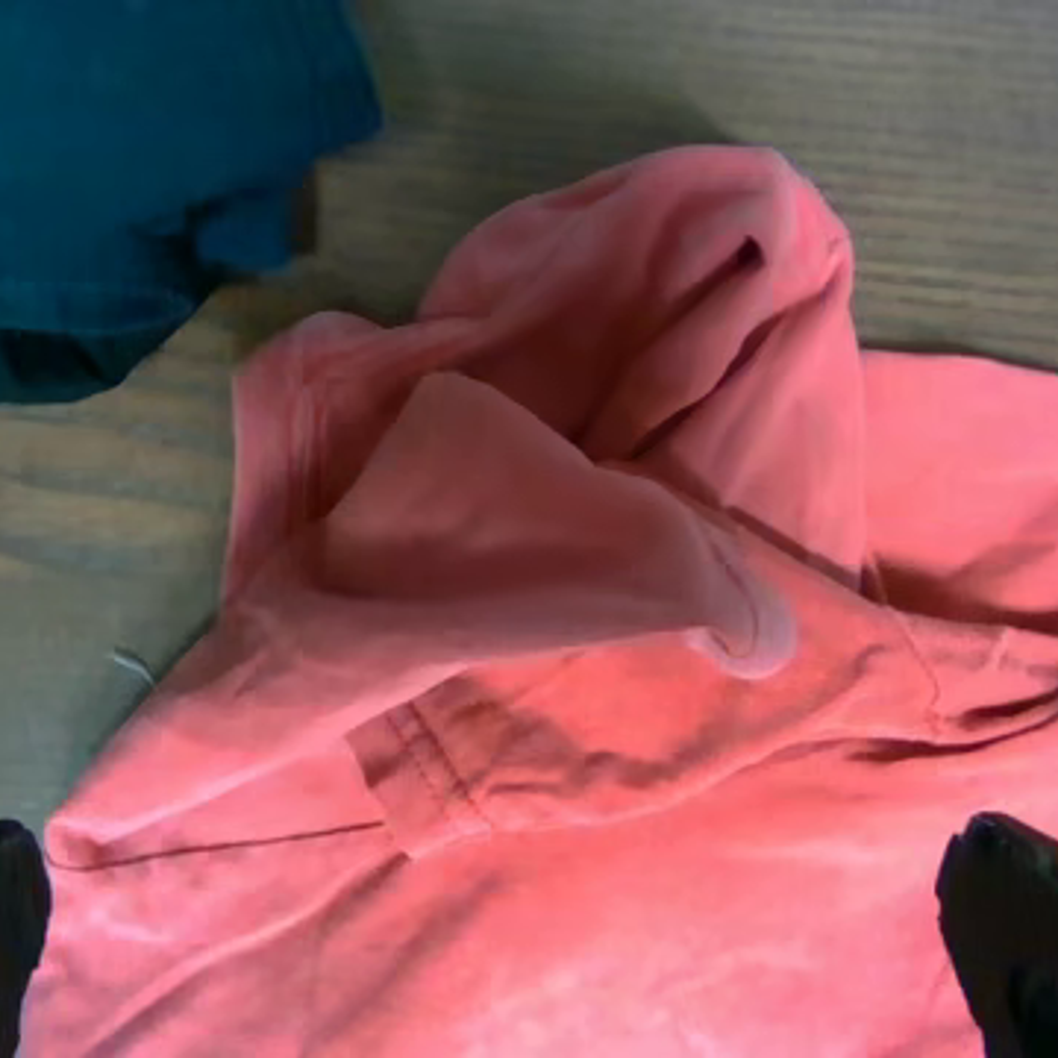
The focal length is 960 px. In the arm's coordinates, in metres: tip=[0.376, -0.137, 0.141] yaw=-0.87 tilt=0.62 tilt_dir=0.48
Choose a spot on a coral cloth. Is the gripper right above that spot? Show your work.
Coral cloth: at (715, 598)
Where the gripper would land: (411, 760)
Offset right in the image: about 0.053 m
Offset up in the image: about 0.033 m
Image right, in the arm's axes = (cos(yaw), sin(yaw)) = (cos(-0.87), sin(-0.87)) = (0.645, -0.764)
Image up, in the arm's axes = (-sin(yaw), cos(yaw)) = (0.764, 0.645)
Move = offset right * image right + offset up * image up = 0.053 * (0.645, -0.764) + 0.033 * (0.764, 0.645) = (0.059, -0.019) m
Target = tip + move = (0.376, -0.137) + (0.059, -0.019) = (0.435, -0.156) m
Distance to move = sqrt(0.059^2 + (-0.019)^2) = 0.062 m
Lined up (within 0.02 m)? 0.062 >= 0.02, so no
